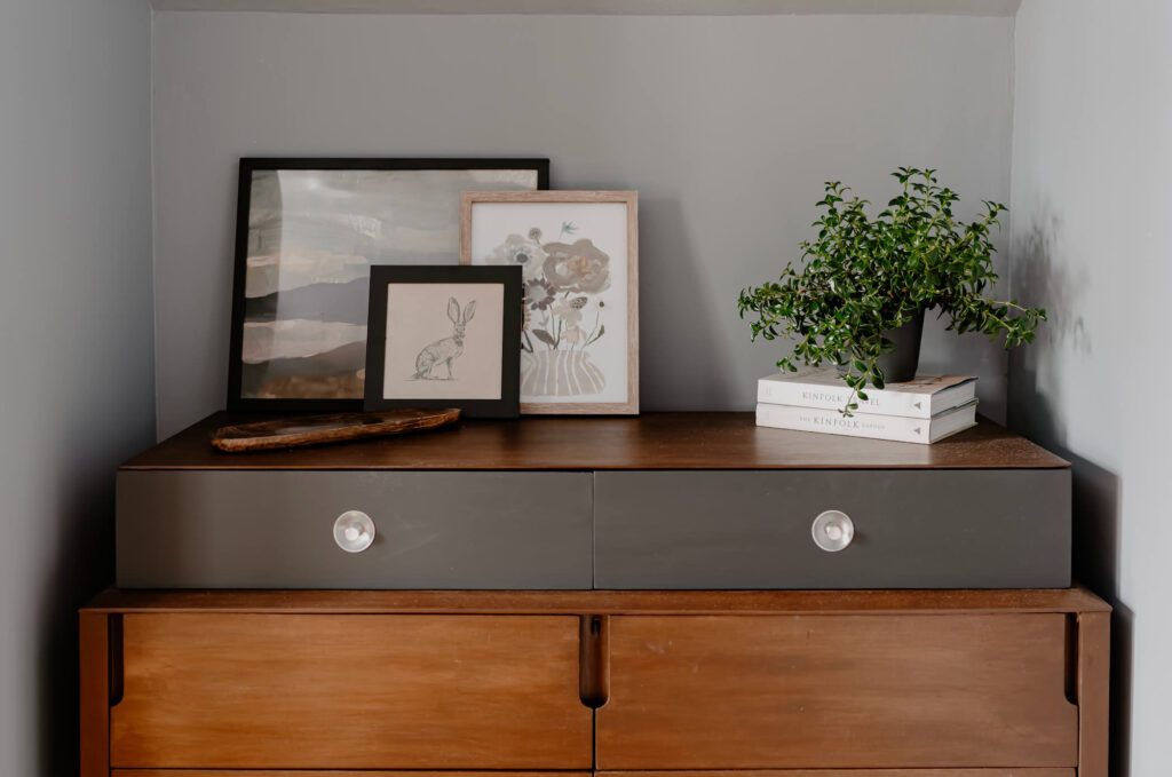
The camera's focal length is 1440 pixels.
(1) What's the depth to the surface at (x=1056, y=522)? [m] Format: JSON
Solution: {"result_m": 1.99}
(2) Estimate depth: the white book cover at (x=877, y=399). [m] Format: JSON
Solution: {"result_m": 2.15}
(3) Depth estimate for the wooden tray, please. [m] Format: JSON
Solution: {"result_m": 2.10}
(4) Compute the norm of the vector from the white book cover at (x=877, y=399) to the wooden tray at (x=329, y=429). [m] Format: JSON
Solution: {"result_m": 0.81}
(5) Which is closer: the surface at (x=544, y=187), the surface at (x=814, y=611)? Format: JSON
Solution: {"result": "surface at (x=814, y=611)"}
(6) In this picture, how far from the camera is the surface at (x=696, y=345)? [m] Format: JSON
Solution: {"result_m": 2.51}
